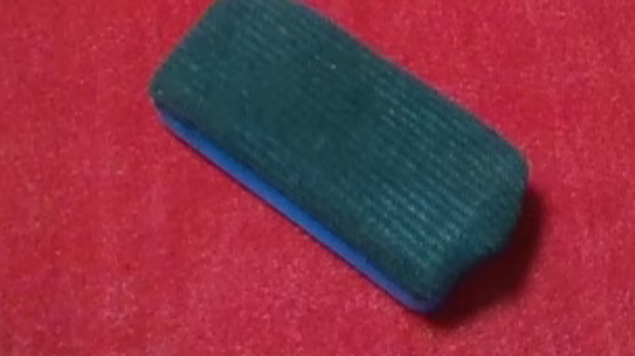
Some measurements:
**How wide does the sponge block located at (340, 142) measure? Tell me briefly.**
My estimate is 0.055 meters.

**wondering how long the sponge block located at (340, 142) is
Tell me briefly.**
Estimated 0.115 meters.

